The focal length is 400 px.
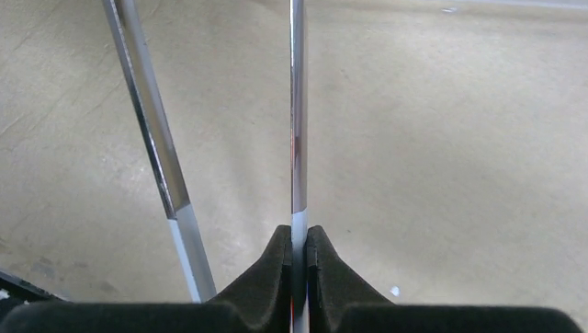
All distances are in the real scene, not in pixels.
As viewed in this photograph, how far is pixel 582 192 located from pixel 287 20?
7.40 inches

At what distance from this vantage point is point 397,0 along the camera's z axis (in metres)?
0.198

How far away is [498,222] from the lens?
21.9 cm

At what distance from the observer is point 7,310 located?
0.716 feet

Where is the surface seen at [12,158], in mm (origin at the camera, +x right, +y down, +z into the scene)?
(-145, -4, 207)

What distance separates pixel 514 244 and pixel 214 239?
17.1cm

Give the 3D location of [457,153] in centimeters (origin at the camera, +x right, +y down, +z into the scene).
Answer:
(8.8, -0.7, 21.1)

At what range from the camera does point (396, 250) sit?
0.220m

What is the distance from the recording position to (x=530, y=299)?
22.7 centimetres

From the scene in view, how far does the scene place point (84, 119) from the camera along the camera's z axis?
20.5 centimetres

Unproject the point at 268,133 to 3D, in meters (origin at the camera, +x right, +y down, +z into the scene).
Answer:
(-0.013, -0.017, 0.208)

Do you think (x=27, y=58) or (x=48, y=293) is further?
(x=48, y=293)

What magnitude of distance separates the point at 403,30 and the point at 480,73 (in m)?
0.046

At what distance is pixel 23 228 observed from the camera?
0.214 m

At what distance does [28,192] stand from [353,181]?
17.2cm

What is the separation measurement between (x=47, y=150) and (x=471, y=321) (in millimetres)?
226

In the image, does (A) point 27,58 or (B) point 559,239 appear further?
(B) point 559,239

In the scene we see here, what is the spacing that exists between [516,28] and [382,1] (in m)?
0.071

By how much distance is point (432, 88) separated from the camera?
20.6 cm

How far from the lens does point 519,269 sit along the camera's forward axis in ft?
0.733
